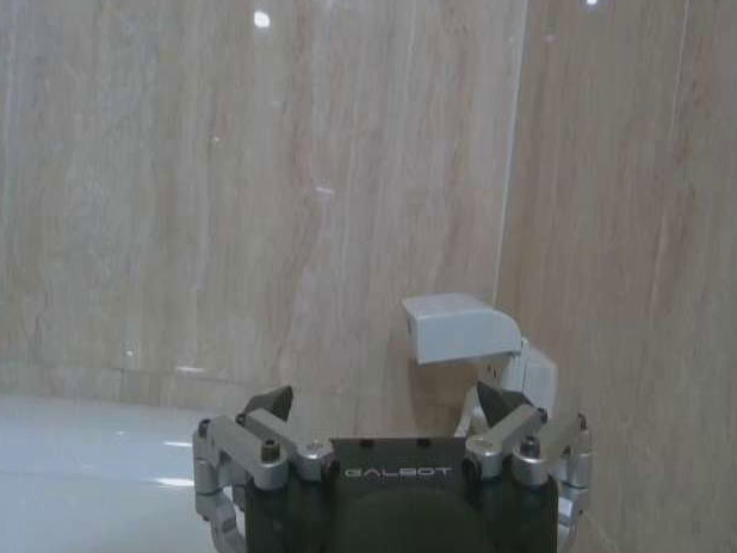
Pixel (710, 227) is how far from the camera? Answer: ~10.5 inches.
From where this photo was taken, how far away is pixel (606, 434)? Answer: ~12.9 inches.
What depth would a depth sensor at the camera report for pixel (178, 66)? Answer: ~18.3 inches.
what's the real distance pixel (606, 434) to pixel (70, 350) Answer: ~22.4 inches.
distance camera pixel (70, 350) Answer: ~17.9 inches.
